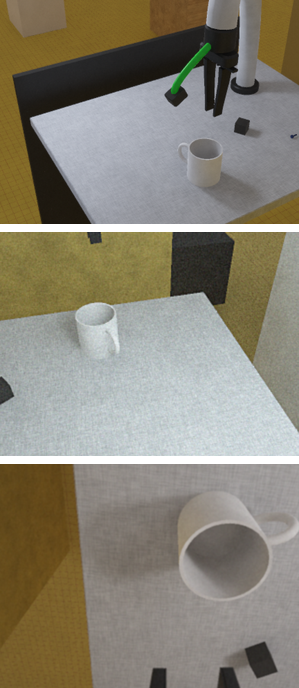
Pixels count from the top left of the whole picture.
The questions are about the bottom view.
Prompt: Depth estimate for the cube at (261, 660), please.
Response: about 38.8 centimeters

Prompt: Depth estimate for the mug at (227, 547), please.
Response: about 32.7 centimeters

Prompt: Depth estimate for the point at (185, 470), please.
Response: about 28.7 centimeters

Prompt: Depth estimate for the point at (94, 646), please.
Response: about 43.6 centimeters

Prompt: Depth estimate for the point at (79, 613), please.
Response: about 156.8 centimeters

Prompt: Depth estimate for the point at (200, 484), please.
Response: about 29.3 centimeters

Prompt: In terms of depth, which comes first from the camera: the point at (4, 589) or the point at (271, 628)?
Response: the point at (271, 628)

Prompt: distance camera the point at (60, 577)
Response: about 144.7 centimeters

